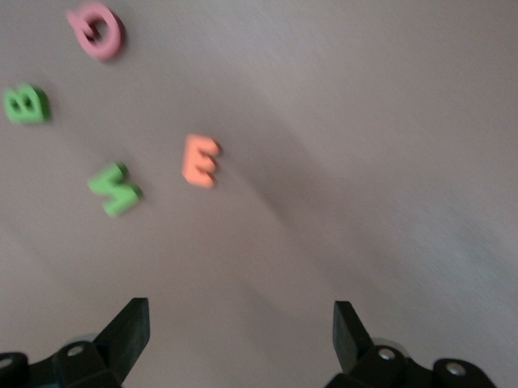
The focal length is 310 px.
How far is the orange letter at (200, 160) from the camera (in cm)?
21.5
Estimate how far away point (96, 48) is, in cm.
21.2
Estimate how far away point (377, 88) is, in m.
0.192
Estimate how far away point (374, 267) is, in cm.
21.9
